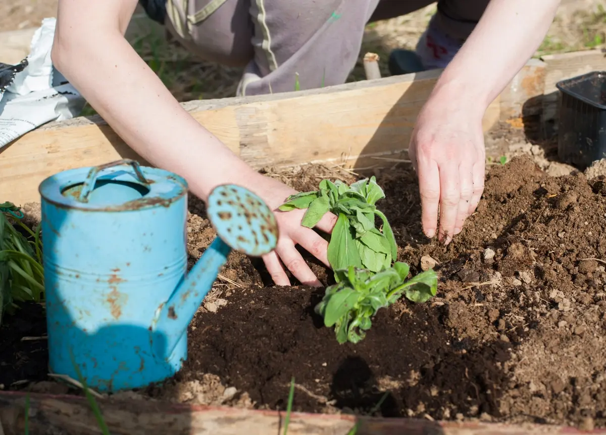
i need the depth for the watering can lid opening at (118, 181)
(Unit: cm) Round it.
108 cm

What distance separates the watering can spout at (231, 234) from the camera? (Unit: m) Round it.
1.00 m

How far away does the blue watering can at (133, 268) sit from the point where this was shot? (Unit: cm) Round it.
103 cm

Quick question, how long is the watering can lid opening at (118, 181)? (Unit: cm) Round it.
16 cm

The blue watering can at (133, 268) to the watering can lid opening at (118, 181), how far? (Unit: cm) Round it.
11 cm

